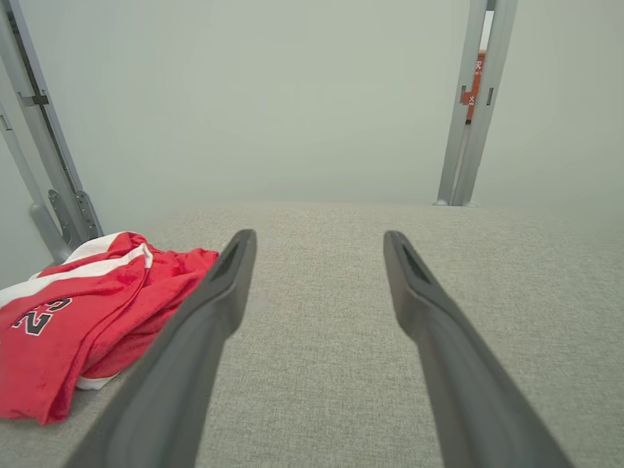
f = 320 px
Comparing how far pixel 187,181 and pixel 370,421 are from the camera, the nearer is pixel 370,421.
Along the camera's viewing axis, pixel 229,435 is 205mm out.
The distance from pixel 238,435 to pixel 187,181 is 745mm.
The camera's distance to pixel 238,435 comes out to 205mm.
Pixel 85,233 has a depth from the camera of 940mm.
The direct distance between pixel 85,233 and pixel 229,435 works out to 979mm.
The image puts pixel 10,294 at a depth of 277mm.
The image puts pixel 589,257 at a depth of 340mm.
